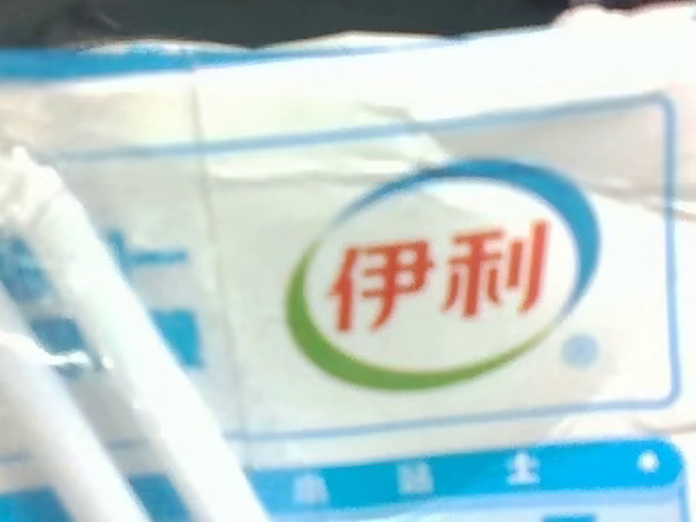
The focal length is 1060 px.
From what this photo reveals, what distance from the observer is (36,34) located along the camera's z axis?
34.8 centimetres

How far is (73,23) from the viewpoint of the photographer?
354 mm

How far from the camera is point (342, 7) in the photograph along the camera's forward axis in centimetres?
39.2

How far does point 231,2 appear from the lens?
0.377m

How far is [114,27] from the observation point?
35.9cm

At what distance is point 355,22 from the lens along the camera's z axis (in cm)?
39.2
